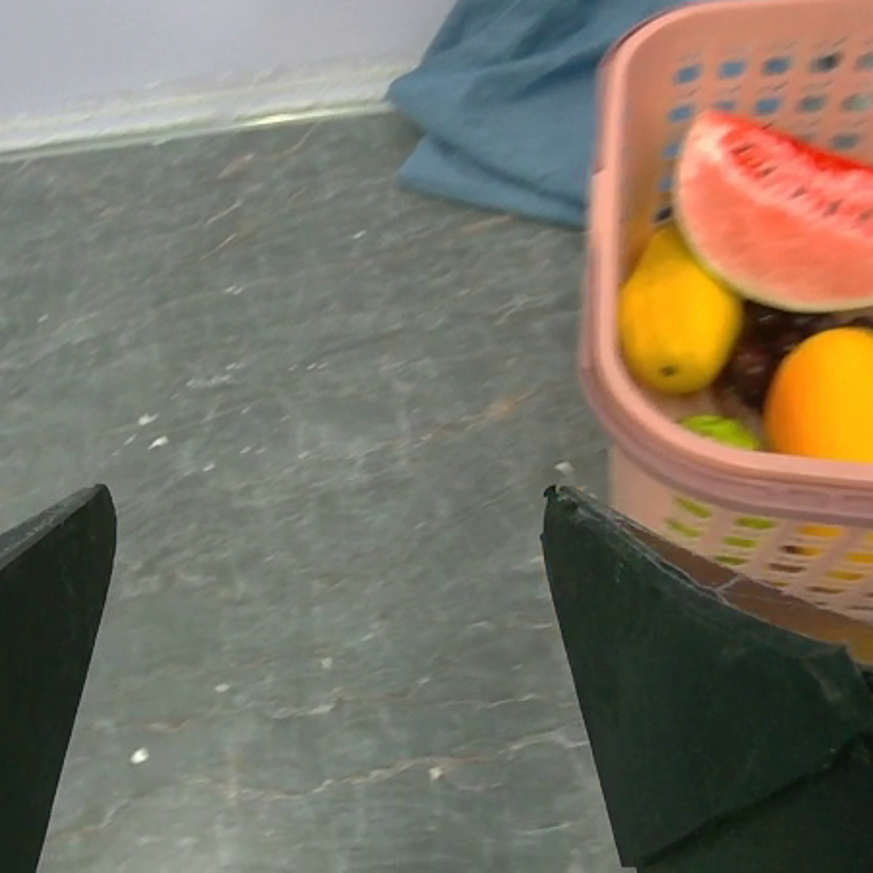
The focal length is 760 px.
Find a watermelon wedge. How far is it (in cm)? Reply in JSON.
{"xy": [806, 229], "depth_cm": 38.5}
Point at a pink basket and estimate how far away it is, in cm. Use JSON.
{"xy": [848, 68], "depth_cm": 38.9}
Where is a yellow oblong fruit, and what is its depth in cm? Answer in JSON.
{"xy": [844, 399], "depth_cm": 33.1}
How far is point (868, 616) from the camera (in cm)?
36.1
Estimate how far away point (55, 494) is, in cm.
51.4
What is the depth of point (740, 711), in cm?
7.7
